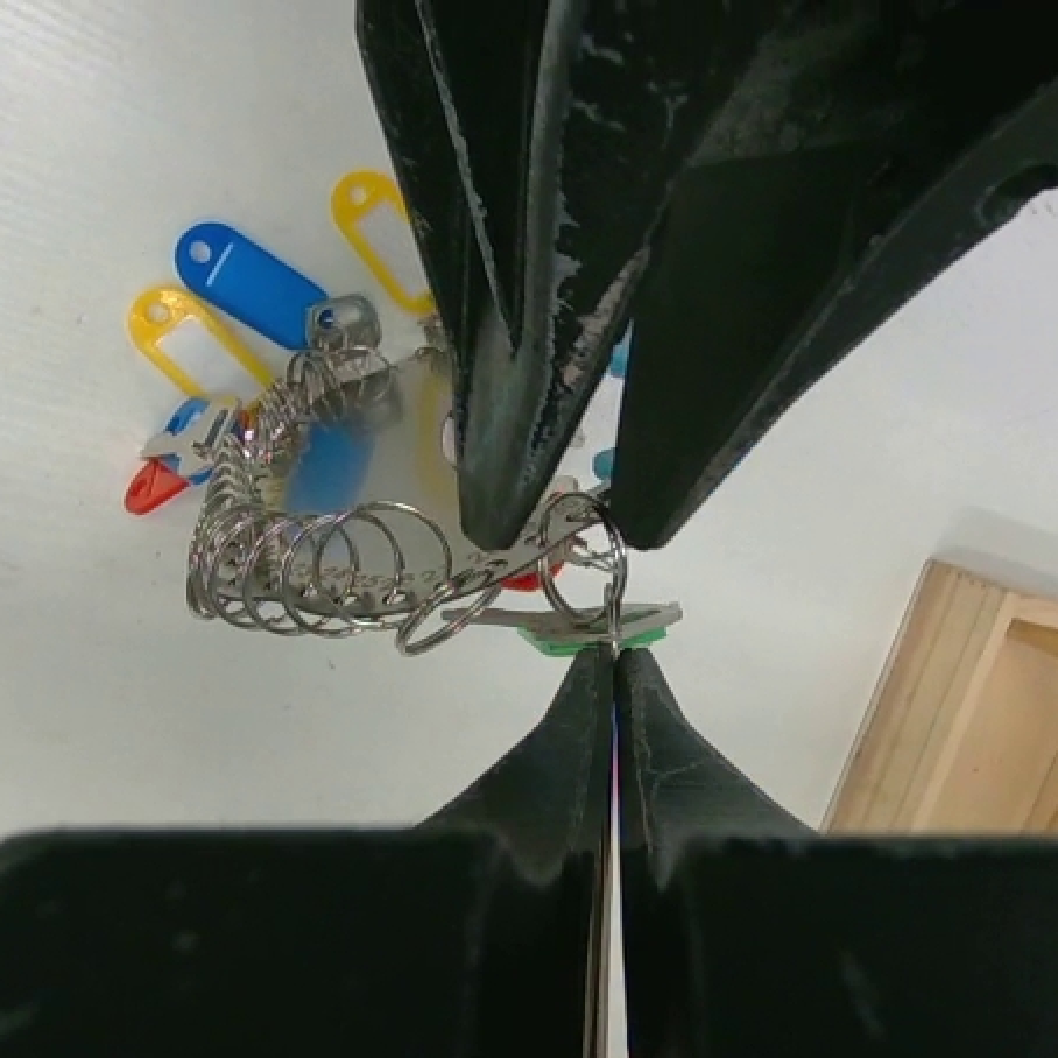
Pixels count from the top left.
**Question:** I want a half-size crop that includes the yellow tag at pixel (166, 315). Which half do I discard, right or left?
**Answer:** right

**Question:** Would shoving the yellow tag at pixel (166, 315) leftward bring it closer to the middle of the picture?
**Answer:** no

